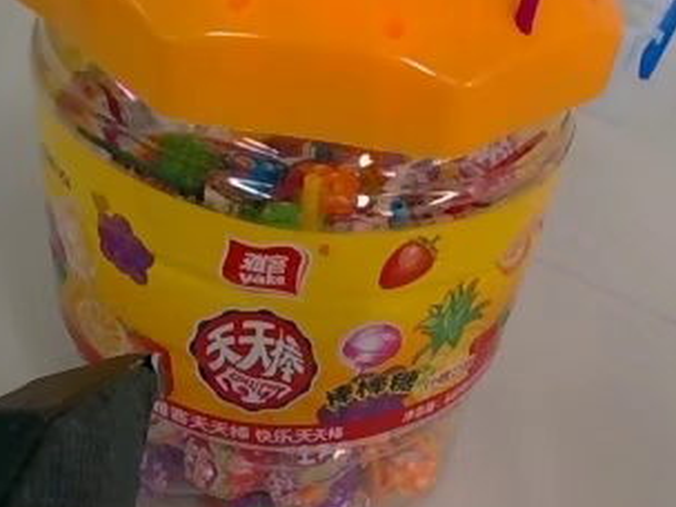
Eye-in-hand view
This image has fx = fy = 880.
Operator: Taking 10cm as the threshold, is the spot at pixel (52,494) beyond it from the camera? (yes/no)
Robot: No.
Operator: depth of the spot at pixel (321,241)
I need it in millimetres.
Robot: 183mm or so.
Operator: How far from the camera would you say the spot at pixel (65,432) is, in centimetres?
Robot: Somewhere near 7.6cm.
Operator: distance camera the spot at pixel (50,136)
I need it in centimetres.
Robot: 20.5cm.
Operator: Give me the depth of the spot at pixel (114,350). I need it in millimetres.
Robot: I'd say 226mm.
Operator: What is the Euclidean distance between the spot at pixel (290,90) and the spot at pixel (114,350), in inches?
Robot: Approximately 3.8in.
